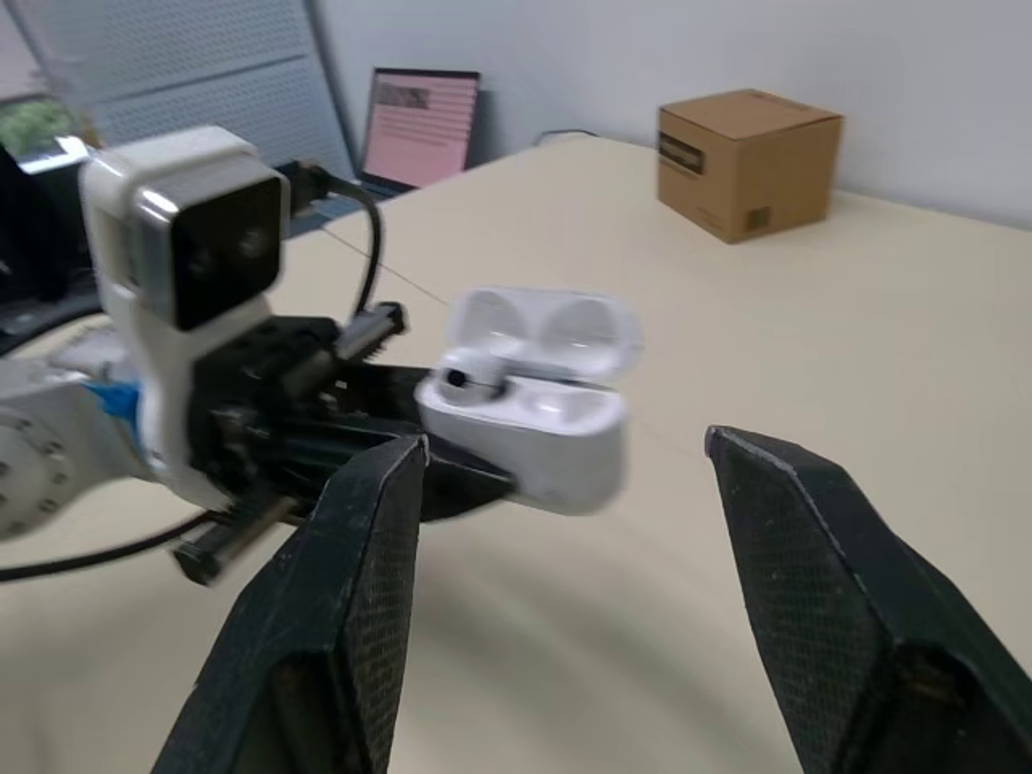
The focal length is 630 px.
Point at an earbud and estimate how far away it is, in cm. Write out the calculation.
Pixel: (471, 374)
Edges: (470, 349), (470, 403)
Span in the image = 403 - 349 = 54 px
Actual span ≈ 1.4 cm
Depth = focal length · actual span / span in the image = 630 · 1.4 / 54 = 16.3 cm
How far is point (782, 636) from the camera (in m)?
0.08
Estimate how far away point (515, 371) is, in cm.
15.7
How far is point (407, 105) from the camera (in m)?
1.09
